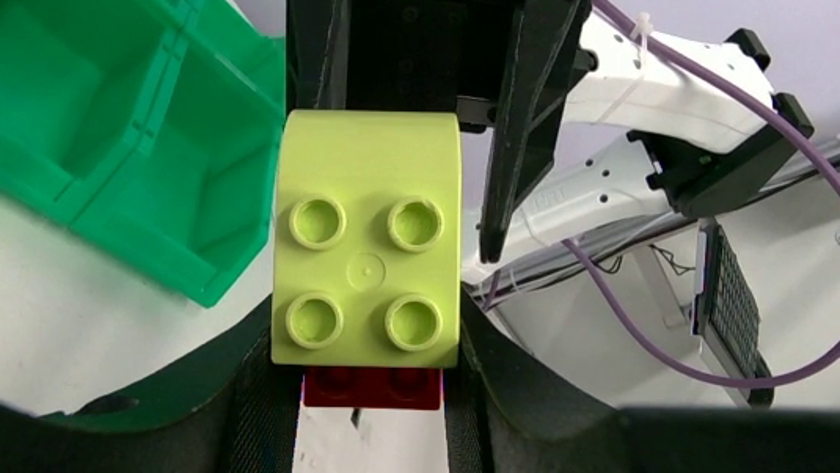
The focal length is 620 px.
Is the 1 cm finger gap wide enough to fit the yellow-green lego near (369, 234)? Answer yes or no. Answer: no
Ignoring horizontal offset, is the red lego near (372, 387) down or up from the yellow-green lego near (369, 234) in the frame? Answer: down
